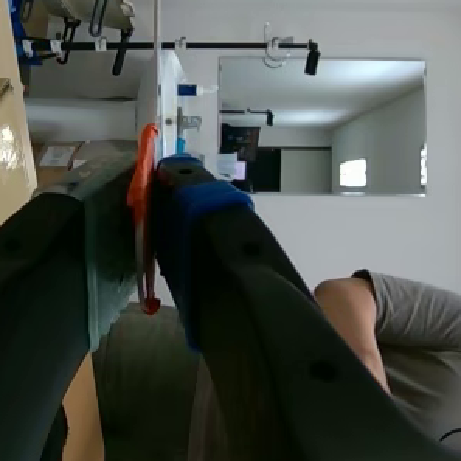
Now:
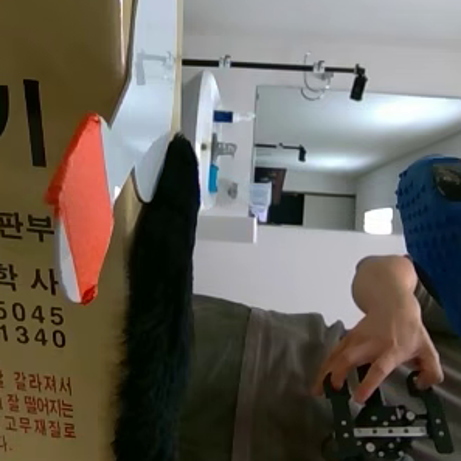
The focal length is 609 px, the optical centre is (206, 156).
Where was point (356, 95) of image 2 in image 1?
[310, 70]
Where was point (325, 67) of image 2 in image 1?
[279, 44]
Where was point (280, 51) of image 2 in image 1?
[240, 21]
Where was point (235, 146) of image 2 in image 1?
[200, 119]
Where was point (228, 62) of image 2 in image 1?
[184, 44]
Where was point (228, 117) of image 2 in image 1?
[192, 90]
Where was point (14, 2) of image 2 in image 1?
out of view
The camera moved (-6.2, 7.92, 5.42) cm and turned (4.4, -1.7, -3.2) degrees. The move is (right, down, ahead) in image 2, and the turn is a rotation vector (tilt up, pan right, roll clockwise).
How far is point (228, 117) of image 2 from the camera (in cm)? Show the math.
Match in image 1: (192, 90)
Lens distortion: small
With the camera's turn undone = (192, 90) rotated by (-4.4, 1.7, 3.2) degrees = (212, 137)
Disparity in y = 137 − 117 = 20 px
Pixels from centre = 137 − 156 = -19 px
Depth = (focal length × move down − pixels from centre × move ahead) ÷ disparity = (609 × 7.92 − (-19) × 5.42) ÷ 20 = (4823.28 − (-102.98)) ÷ 20 = 4926.26 ÷ 20 = 246.3 cm
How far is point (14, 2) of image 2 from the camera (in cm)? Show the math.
Match in image 1: out of view, so can't triangulate
Depth ≈ 11.6 cm
